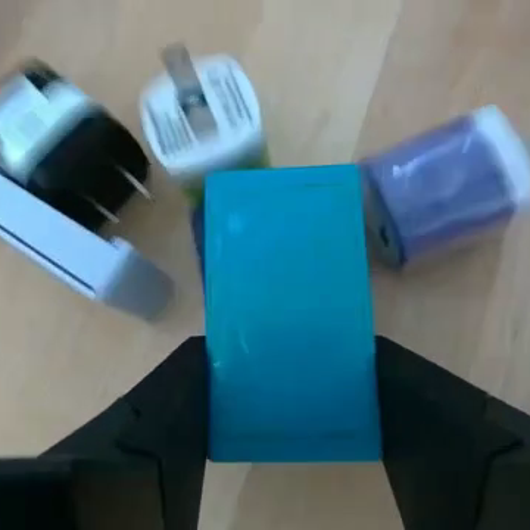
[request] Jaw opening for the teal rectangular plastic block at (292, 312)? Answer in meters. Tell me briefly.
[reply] The true width of the teal rectangular plastic block at (292, 312) is 0.035 m.
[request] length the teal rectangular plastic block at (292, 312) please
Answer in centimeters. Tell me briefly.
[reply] Lengthwise, the teal rectangular plastic block at (292, 312) comes in at around 6.3 cm.
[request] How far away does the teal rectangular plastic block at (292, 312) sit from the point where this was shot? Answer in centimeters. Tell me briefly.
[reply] The teal rectangular plastic block at (292, 312) sits 10.1 cm from the camera.
